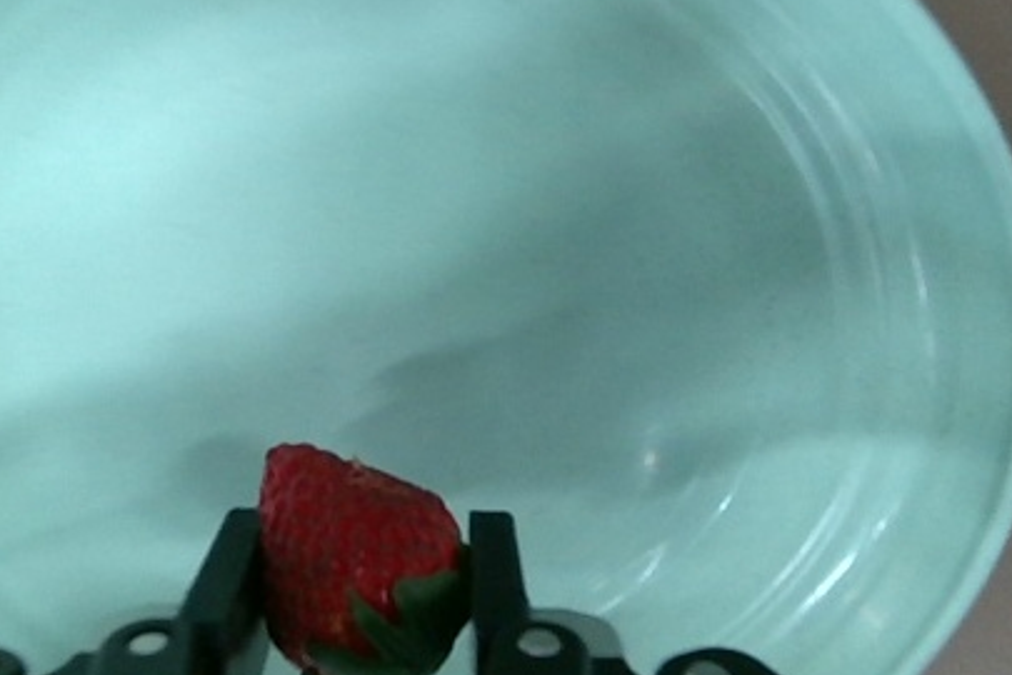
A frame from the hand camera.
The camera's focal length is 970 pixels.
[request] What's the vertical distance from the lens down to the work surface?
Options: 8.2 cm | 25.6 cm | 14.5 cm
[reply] 14.5 cm
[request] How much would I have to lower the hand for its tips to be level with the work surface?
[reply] 1.7 cm
